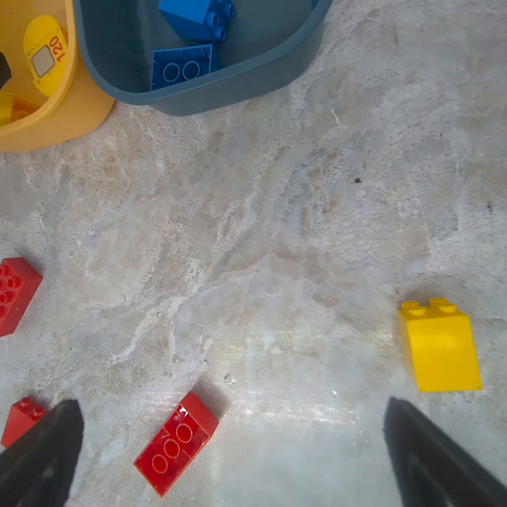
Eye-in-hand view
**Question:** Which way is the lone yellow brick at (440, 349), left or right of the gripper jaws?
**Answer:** right

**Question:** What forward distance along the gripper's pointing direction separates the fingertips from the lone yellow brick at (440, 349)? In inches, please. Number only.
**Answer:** 2.7

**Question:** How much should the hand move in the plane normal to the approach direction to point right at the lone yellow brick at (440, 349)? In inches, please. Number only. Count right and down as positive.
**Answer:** [4.6, 1.8]

